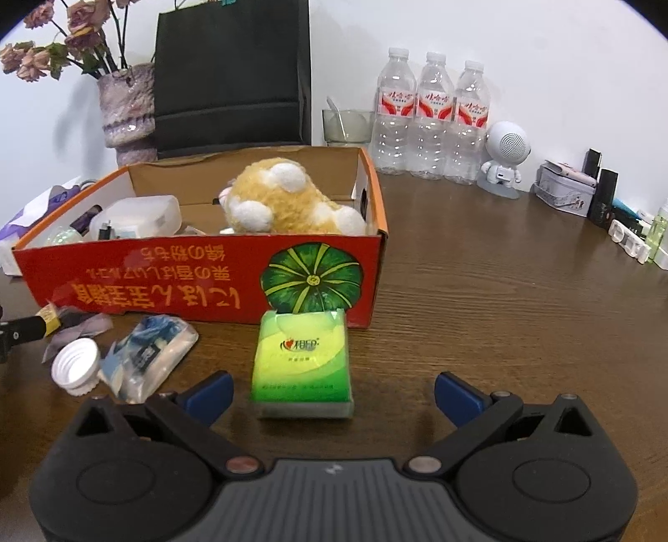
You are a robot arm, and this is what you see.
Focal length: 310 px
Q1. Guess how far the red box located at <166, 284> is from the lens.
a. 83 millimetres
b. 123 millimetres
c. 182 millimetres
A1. c. 182 millimetres

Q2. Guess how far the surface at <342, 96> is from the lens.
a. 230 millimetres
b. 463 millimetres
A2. b. 463 millimetres

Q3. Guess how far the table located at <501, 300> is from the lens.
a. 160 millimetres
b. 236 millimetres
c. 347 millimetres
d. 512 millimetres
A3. b. 236 millimetres

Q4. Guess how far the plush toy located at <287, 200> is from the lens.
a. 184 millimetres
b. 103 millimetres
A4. a. 184 millimetres

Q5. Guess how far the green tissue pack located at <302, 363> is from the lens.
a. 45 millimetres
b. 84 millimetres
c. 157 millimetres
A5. c. 157 millimetres

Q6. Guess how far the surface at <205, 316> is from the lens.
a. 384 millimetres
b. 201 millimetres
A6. b. 201 millimetres

